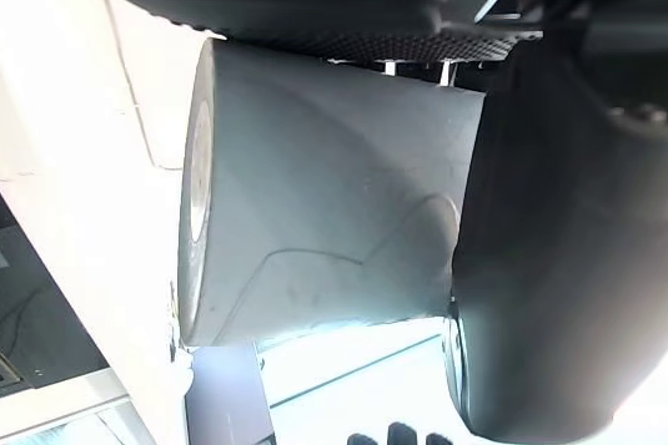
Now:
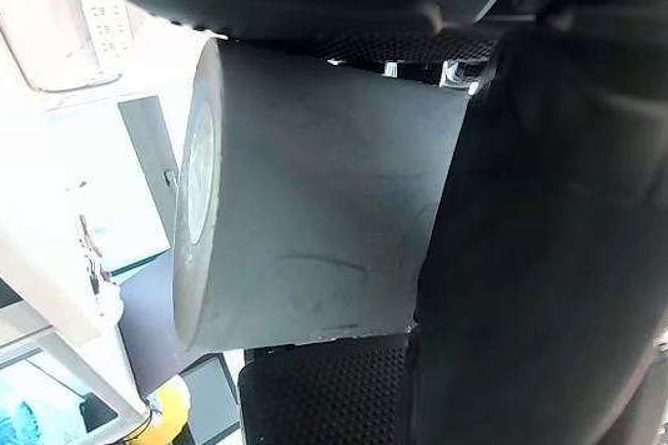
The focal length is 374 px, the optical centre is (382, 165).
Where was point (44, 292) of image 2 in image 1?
[131, 362]
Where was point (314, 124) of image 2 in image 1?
moved
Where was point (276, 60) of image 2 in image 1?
on the gripper
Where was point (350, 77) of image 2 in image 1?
on the gripper
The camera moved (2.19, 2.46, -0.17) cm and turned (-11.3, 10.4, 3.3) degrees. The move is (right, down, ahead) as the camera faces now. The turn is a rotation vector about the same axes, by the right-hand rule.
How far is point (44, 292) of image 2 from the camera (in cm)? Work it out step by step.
In image 1: (131, 362)
Lens distortion: small
With the camera's turn undone = (131, 362) rotated by (11.3, -10.4, -3.3) degrees = (59, 313)
Parallax in y = 313 − 292 = 21 px
Pixels from centre = 313 − 165 = 148 px
Depth = (focal length × move down − pixels from centre × move ahead) / parallax = (374 × 2.46 − 148 × (-0.17)) / 21 = (920.04 − (-25.16)) / 21 = 945.2 / 21 = 45.0 cm
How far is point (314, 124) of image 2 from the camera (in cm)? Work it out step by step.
In image 1: it moved, so can't triangulate
Depth by eye ≈ 6.9 cm
